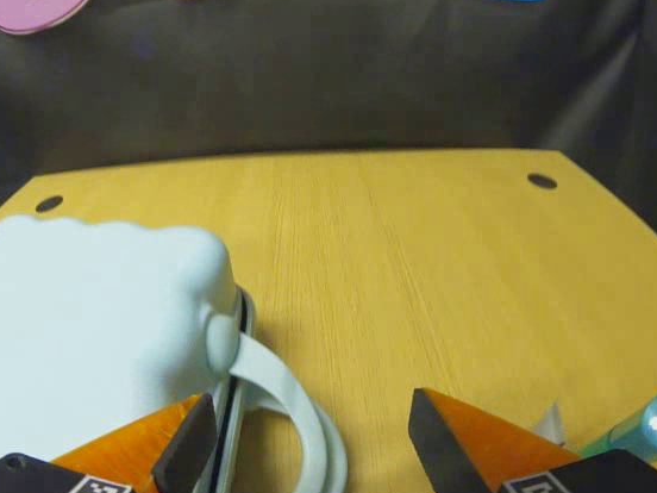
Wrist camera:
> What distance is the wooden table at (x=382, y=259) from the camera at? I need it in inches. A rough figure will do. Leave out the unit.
16
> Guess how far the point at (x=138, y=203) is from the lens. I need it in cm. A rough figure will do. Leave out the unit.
52
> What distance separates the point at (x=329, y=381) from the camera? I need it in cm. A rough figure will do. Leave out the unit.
29
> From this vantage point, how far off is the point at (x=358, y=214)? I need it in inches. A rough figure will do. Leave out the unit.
19
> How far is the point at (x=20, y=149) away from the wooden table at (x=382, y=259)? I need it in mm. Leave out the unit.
720
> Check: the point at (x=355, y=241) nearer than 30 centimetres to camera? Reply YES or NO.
NO
